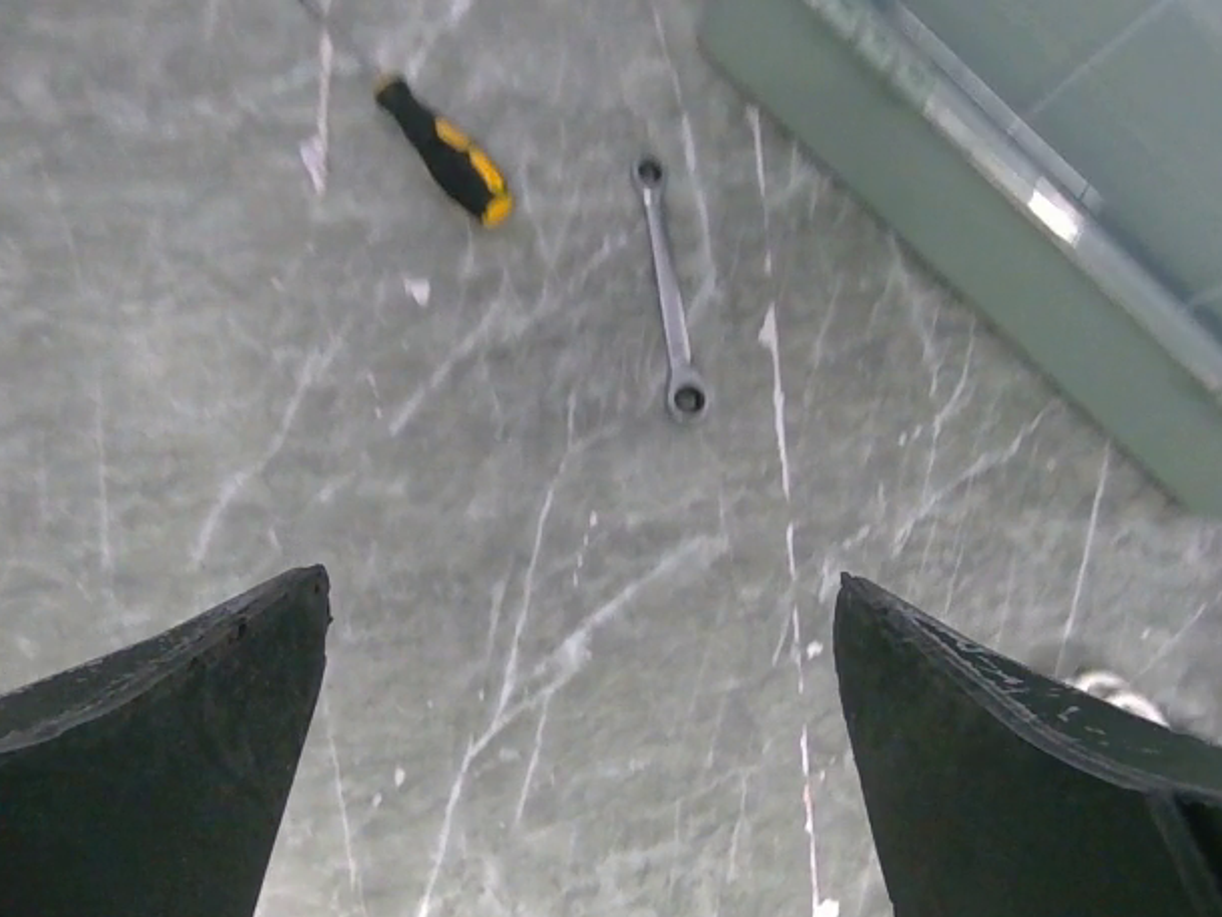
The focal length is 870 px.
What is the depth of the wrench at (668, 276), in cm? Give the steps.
Actual span ≈ 13.8 cm
Edges: (652, 158), (689, 420)
Span in the image = sqrt((689 - 652)^2 + (420 - 158)^2) = 265 px
Distance from the camera = focal length * actual span / span in the image = 870 * 13.8 / 265 = 45.3 cm
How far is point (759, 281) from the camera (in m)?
0.453
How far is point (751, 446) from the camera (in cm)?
43.9
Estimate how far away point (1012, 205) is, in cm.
37.9
